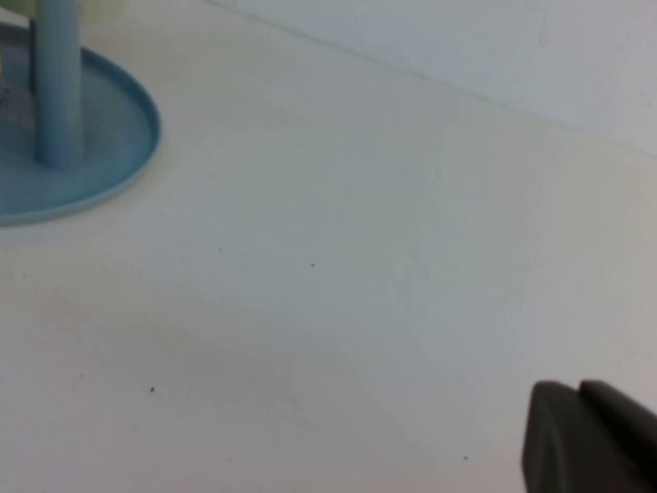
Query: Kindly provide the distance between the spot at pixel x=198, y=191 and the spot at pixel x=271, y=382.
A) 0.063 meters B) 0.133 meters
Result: B
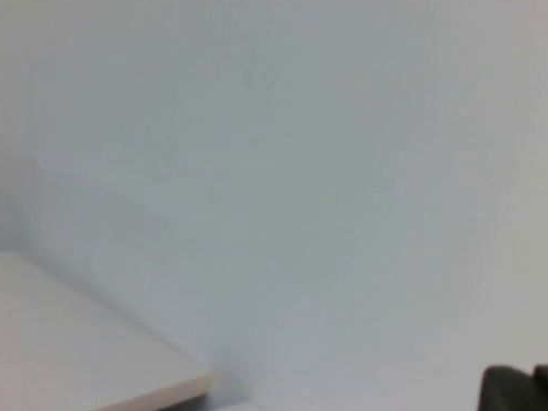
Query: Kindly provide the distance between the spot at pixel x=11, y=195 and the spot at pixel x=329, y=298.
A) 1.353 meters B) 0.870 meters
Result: B
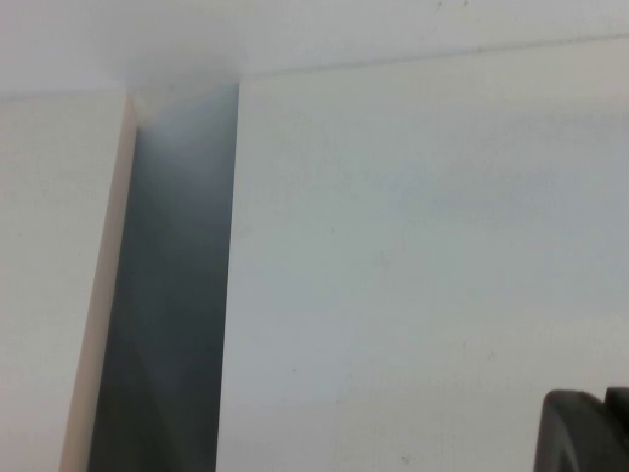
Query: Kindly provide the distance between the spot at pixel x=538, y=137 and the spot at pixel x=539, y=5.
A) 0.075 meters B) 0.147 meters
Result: B
